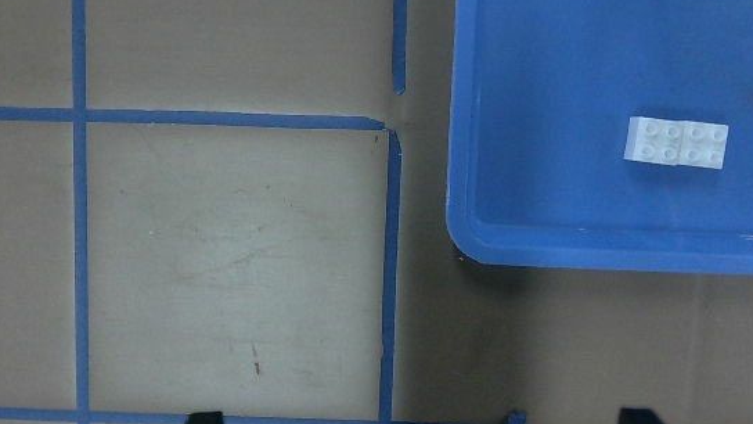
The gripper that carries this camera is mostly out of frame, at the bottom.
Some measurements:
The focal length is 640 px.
Input: How far do I shift left or right to line up with the blue tray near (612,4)? Round it. Write numbers in words.
Output: Right sixteen centimetres
Input: How far is it, along the gripper's heading, from the fingertips to the blue tray? Round it. Write numbers in words.
Output: Thirty-three centimetres
Input: Where is the blue tray vertically relative to where my hand is pointing, in the wrist camera image? Round it. Write numbers in words.
Output: Up sixteen centimetres
